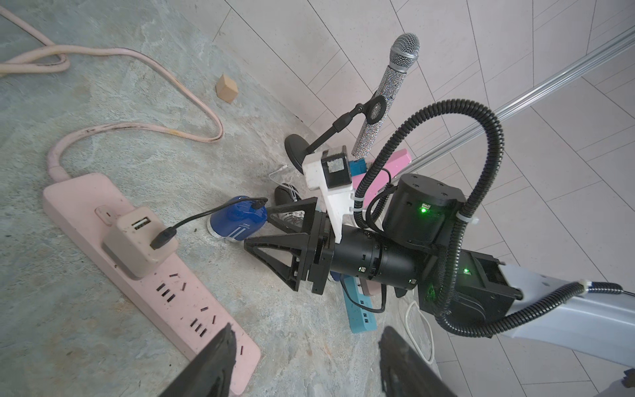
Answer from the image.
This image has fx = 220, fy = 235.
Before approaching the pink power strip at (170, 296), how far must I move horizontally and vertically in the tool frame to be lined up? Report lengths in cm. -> Aligning the claw with the pink power strip at (170, 296) in the gripper frame takes 13.0 centimeters left and 7.6 centimeters down.
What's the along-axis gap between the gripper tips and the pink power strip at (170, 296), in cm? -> The pink power strip at (170, 296) is 9.0 centimeters ahead.
